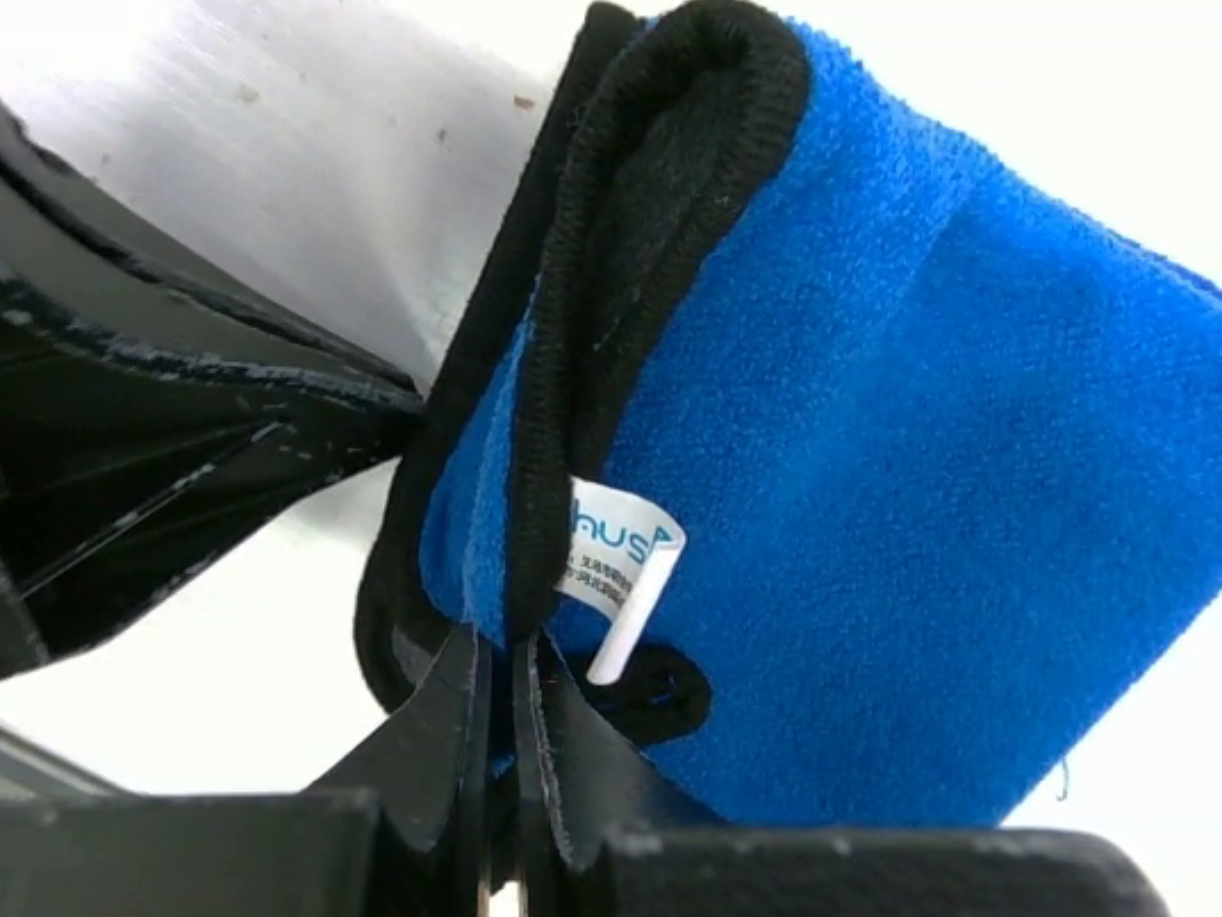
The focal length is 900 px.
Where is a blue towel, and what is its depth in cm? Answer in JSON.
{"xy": [915, 401], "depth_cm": 15.0}
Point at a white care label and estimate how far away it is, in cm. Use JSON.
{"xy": [626, 542], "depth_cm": 13.1}
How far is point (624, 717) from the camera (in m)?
0.161
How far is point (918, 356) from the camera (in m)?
0.147
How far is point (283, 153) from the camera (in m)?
0.166
